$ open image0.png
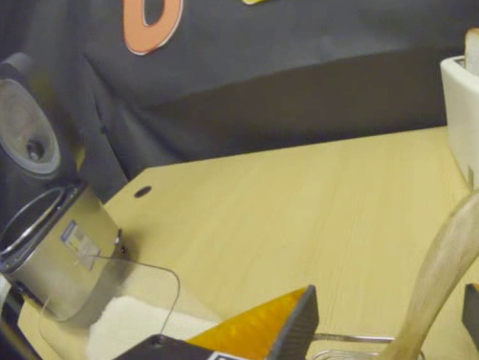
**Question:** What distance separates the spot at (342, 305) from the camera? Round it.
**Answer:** 26cm.

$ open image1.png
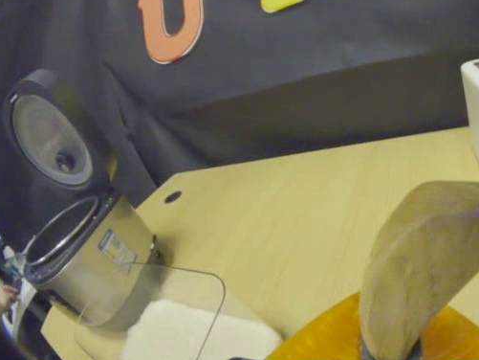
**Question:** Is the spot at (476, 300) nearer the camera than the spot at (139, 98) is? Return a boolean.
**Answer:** True

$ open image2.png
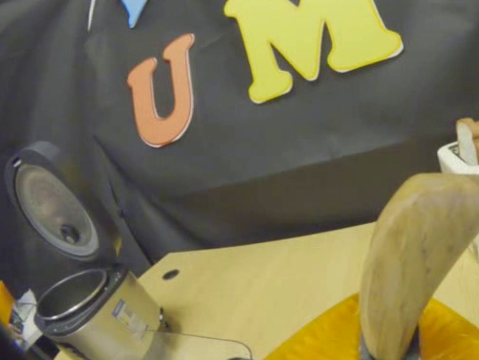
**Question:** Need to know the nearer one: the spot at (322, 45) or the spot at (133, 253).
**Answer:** The spot at (322, 45).

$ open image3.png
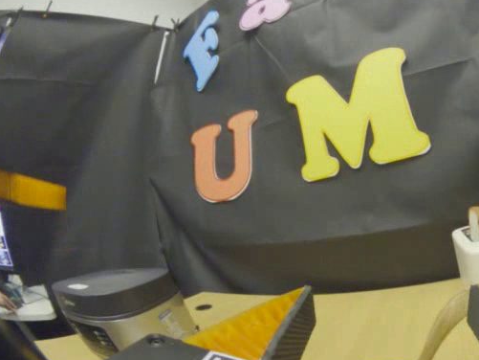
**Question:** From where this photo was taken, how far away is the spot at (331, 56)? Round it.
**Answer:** 77cm.

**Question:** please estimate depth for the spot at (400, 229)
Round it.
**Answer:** 63cm.

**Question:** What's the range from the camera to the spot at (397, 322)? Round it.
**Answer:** 47cm.

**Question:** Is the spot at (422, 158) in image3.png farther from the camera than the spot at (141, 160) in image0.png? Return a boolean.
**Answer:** False

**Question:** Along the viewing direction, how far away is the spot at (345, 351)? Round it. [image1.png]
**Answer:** 9cm.

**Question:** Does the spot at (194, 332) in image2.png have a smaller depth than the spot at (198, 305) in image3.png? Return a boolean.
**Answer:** True

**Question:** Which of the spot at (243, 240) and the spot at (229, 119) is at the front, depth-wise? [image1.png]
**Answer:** The spot at (243, 240).

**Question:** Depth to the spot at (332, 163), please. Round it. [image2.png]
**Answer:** 62cm.

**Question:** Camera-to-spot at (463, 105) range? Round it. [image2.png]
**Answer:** 43cm.

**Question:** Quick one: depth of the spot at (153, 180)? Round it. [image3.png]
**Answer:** 134cm.

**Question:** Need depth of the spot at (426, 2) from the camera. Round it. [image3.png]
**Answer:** 57cm.

